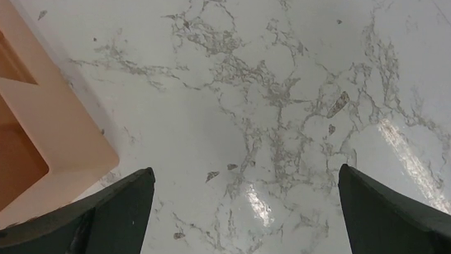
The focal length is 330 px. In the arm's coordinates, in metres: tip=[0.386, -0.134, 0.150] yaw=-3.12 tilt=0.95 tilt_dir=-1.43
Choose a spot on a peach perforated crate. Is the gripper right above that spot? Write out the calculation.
Peach perforated crate: at (44, 150)
Going straight down, the gripper lands at: (271, 165)
Offset right in the picture ≈ -0.143 m
Offset up in the picture ≈ 0.013 m
Picture right, in the arm's axes = (cos(yaw), sin(yaw)) = (cos(-3.12), sin(-3.12)) = (-1.000, -0.022)
Picture up, in the arm's axes = (-sin(yaw), cos(yaw)) = (0.022, -1.000)
Move = offset right · picture right + offset up · picture up = -0.143 · (-1.000, -0.022) + 0.013 · (0.022, -1.000) = (0.143, -0.010) m
New position = tip + move = (0.386, -0.134) + (0.143, -0.010) = (0.529, -0.144) m
Length of the move = √(0.143² + (-0.010)²) = 0.143 m
Lined up (within 0.02 m)? 0.143 ≥ 0.02, so no
